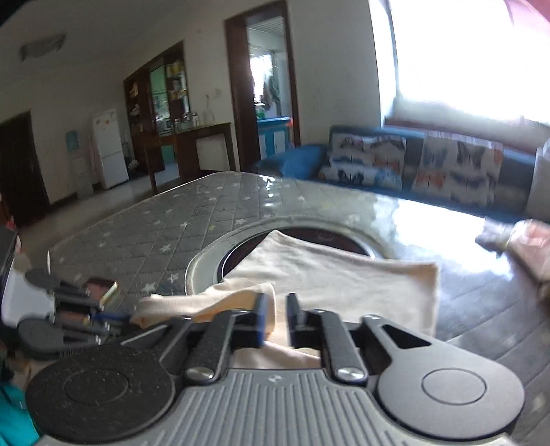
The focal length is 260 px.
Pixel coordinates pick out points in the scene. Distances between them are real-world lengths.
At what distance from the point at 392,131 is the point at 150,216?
69.31 inches

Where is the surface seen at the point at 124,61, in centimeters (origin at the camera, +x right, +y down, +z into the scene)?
(-295.0, -346.6, 345.7)

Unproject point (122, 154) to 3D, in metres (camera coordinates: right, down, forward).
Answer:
(-2.781, -1.512, 3.883)

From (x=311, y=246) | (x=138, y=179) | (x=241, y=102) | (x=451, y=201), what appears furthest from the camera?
(x=138, y=179)

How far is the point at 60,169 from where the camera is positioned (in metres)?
3.28

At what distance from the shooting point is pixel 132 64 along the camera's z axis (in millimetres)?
3349

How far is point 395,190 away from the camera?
1.52 metres

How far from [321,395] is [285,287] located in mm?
281

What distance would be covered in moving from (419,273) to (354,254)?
0.10 meters

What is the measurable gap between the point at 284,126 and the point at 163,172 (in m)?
2.14

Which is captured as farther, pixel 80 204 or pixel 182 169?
pixel 80 204

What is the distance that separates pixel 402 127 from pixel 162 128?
4013mm

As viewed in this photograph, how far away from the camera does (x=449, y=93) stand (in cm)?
179.3

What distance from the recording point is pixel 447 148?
135.3 centimetres

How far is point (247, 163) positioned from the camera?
297.5cm

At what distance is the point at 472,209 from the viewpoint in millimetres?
1213

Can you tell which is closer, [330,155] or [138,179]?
[330,155]

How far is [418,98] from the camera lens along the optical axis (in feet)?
6.33

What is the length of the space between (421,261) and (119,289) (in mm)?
471

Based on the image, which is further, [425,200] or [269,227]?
[425,200]

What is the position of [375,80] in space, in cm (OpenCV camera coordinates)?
(80.6, -125.0, 164.1)

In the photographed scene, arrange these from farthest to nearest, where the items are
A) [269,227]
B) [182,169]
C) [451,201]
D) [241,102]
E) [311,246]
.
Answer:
1. [182,169]
2. [241,102]
3. [451,201]
4. [269,227]
5. [311,246]

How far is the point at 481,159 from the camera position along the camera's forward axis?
1209 millimetres
